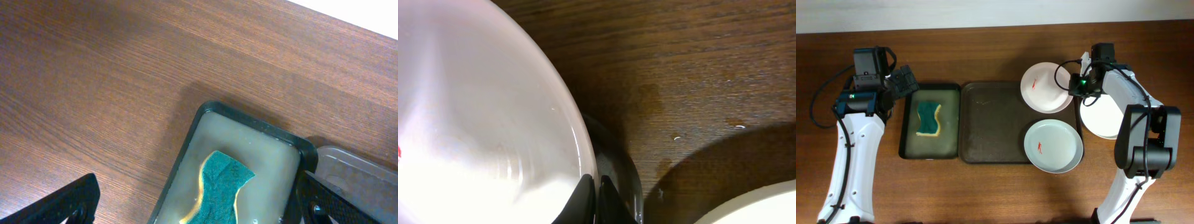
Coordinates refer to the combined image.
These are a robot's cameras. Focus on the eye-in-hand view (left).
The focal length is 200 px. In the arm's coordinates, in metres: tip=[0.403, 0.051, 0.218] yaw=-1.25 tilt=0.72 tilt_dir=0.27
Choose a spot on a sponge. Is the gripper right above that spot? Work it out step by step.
Sponge: at (221, 186)
Going straight down, the gripper lands at: (191, 171)
Offset right in the picture ≈ 0.041 m
Offset up in the picture ≈ -0.018 m
Picture right, in the arm's axes = (cos(yaw), sin(yaw)) = (cos(-1.25), sin(-1.25)) = (0.315, -0.949)
Picture up, in the arm's axes = (-sin(yaw), cos(yaw)) = (0.949, 0.315)
Move = offset right × picture right + offset up × picture up = 0.041 × (0.315, -0.949) + (-0.018) × (0.949, 0.315) = (-0.004, -0.045) m
New position = tip + move = (0.403, 0.051) + (-0.004, -0.045) = (0.399, 0.006) m
Length of the move = √((-0.004)² + (-0.045)²) = 0.045 m
Lined up (within 0.02 m)? 0.045 ≥ 0.02, so no
